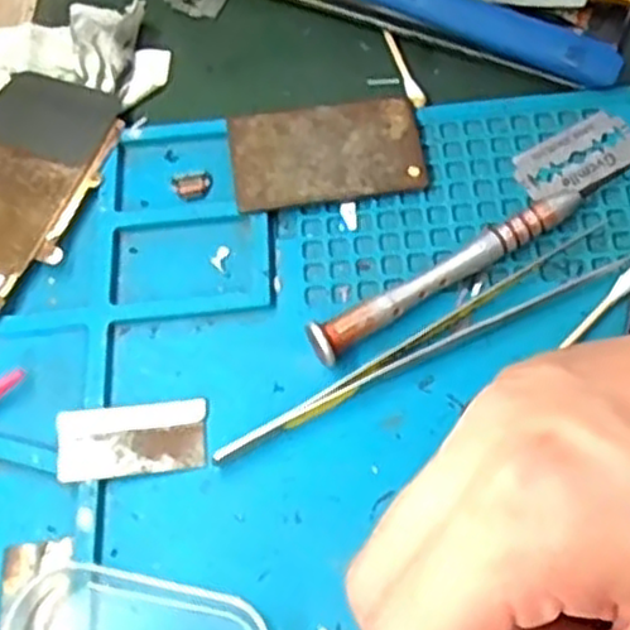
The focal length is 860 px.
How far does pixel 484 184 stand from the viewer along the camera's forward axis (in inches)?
10.71

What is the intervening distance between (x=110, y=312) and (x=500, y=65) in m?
0.152

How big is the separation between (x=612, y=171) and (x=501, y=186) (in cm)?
3.6

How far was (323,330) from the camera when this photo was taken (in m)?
0.243

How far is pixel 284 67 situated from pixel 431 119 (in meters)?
0.059

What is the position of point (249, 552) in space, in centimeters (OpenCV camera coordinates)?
(-1.7, 6.3, 23.4)

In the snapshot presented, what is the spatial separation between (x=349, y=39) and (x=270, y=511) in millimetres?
168

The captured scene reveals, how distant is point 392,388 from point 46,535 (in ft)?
0.331

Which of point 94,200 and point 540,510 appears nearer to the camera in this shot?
point 540,510

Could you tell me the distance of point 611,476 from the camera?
0.149 m

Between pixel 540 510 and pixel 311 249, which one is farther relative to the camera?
pixel 311 249

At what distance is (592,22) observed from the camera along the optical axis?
0.295m

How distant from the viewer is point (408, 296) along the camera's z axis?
24.9 cm

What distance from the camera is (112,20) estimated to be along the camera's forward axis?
31.2 centimetres

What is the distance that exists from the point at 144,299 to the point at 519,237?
0.377 feet

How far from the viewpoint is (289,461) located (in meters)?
0.242

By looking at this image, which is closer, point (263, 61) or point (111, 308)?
point (111, 308)

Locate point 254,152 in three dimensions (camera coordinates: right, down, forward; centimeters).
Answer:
(-1.9, -5.2, 27.9)

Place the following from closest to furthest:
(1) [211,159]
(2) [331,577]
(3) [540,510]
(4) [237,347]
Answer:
1. (3) [540,510]
2. (2) [331,577]
3. (4) [237,347]
4. (1) [211,159]

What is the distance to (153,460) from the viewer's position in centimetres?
24.5

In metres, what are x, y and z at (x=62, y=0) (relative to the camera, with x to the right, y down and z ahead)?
(-0.093, -0.117, 0.330)

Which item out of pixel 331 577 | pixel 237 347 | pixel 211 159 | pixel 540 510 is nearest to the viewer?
pixel 540 510

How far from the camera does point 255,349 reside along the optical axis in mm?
258
